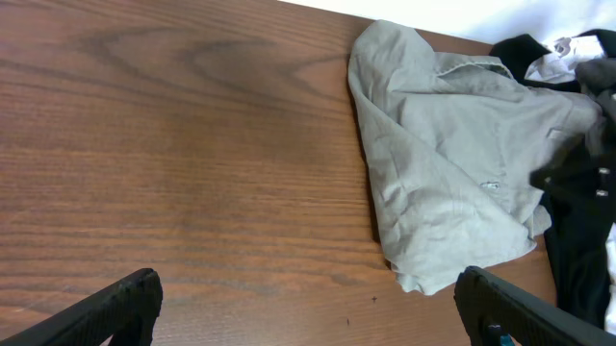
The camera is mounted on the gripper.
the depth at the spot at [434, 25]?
Estimated at 47.4 cm.

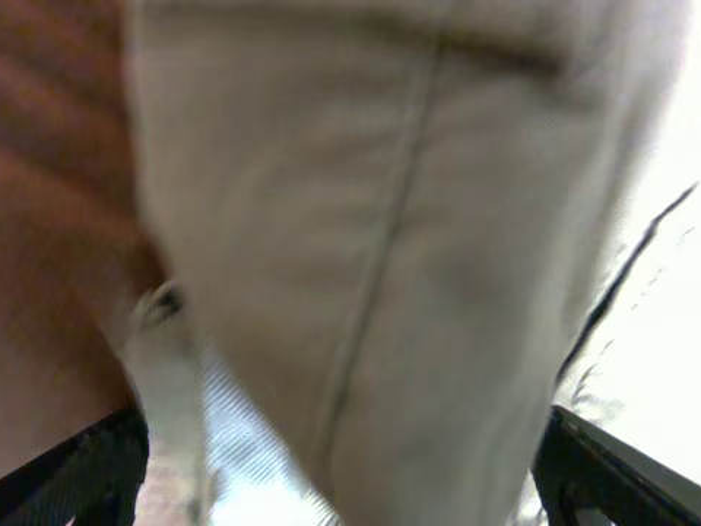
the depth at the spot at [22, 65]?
Estimated at 7.0 cm.

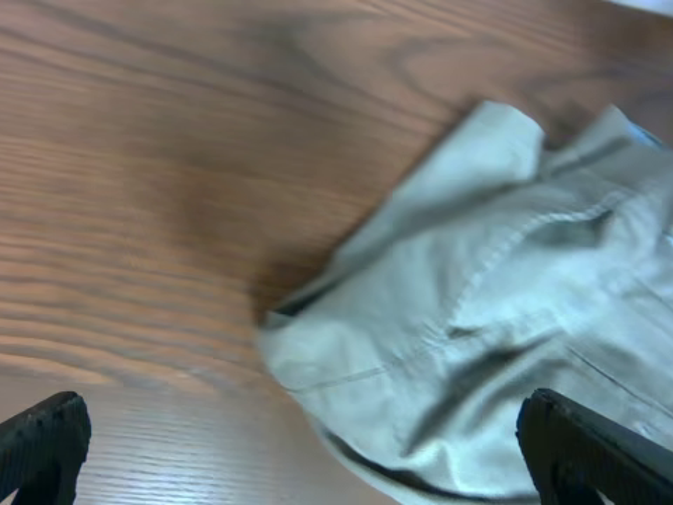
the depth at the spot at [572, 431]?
Estimated at 8.1 cm.

